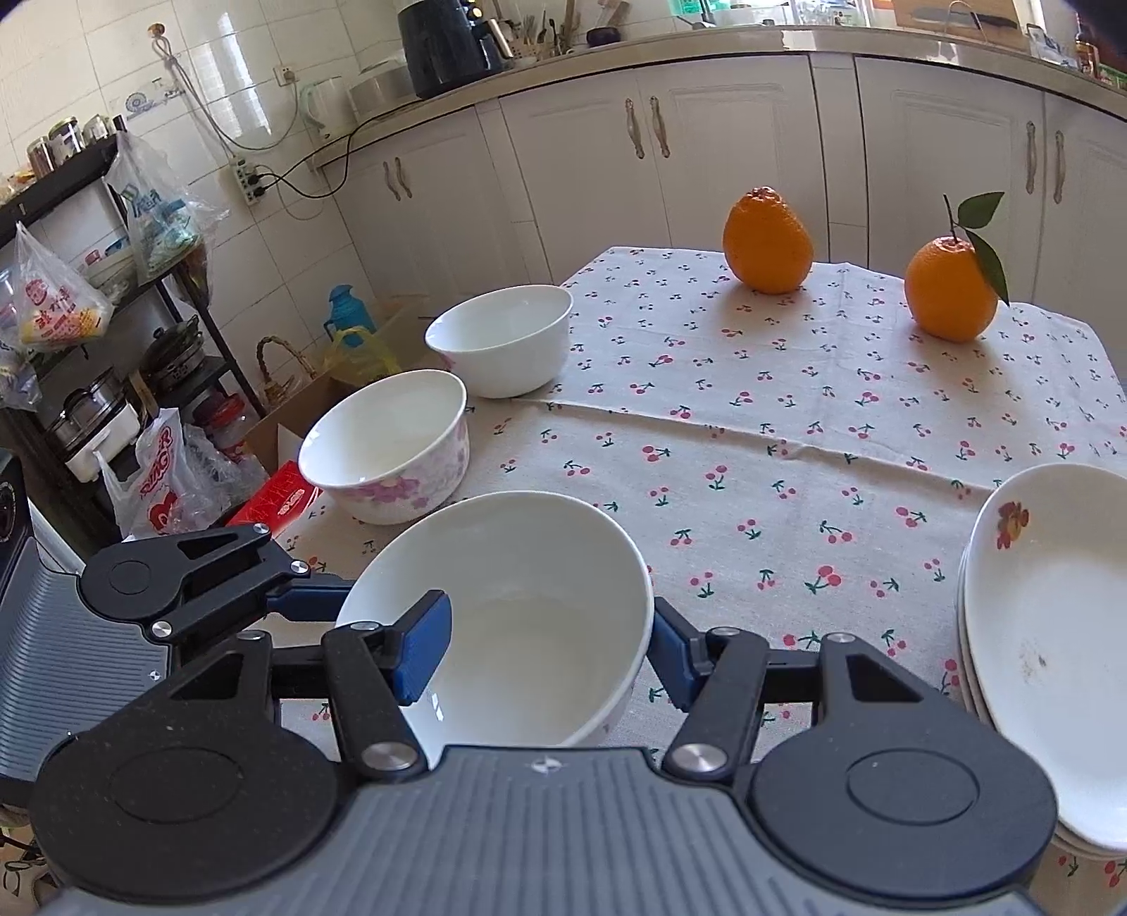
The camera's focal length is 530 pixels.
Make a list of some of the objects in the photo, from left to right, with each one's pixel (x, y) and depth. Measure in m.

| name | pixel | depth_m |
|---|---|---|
| white plastic bag | [165, 222] | 0.867 |
| white plastic bag | [168, 494] | 0.994 |
| wicker basket | [275, 393] | 1.222 |
| red packet | [283, 499] | 0.636 |
| cardboard box | [299, 413] | 1.046 |
| blue plastic bottle | [347, 311] | 1.596 |
| orange fruit | [766, 246] | 0.380 |
| orange fruit | [948, 294] | 0.285 |

